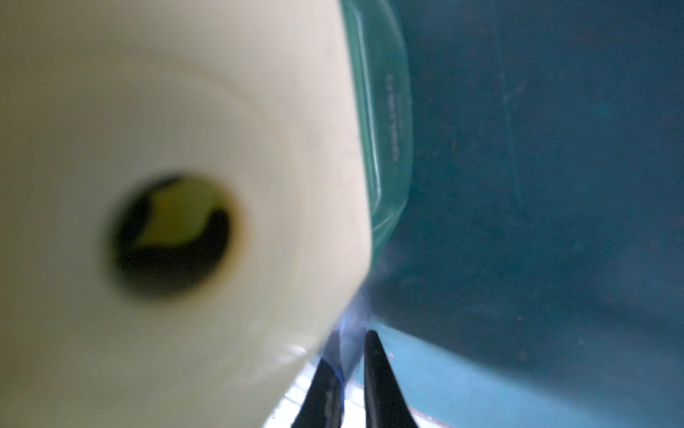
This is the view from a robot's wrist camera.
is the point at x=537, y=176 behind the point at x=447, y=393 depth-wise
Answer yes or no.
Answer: no
